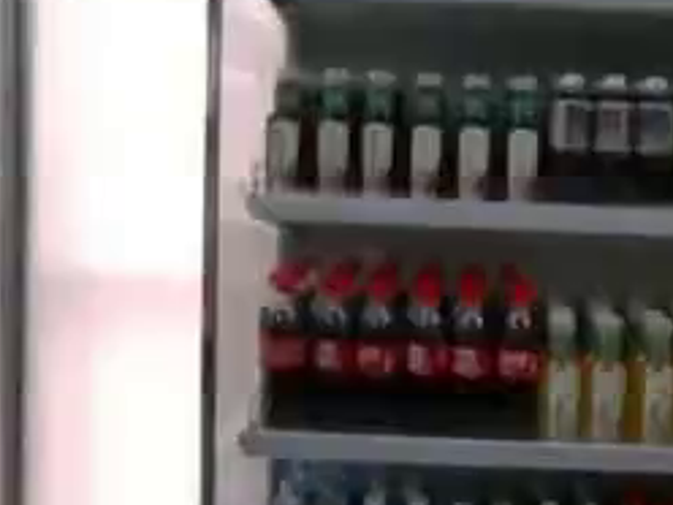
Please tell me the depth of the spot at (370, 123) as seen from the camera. about 1.384 m
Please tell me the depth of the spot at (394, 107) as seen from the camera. about 1.403 m
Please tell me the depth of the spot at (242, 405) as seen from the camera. about 1.383 m
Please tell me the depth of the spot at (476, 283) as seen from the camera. about 1.398 m
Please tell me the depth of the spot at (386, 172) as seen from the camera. about 1.377 m
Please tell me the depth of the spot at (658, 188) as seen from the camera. about 1.347 m
